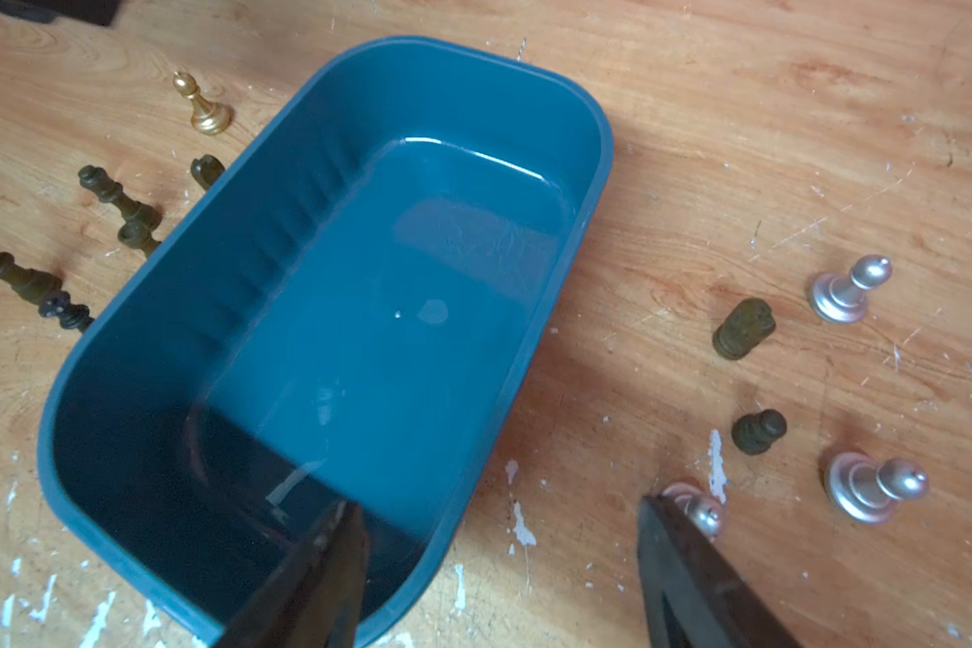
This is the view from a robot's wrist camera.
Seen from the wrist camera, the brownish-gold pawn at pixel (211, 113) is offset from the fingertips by 212 millimetres to the left.
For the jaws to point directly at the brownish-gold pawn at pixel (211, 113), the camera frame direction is up.
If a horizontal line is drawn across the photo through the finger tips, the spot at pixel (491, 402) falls above it.
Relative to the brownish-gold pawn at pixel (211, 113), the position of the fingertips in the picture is lower.
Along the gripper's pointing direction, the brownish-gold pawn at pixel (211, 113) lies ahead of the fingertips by 278 millimetres.
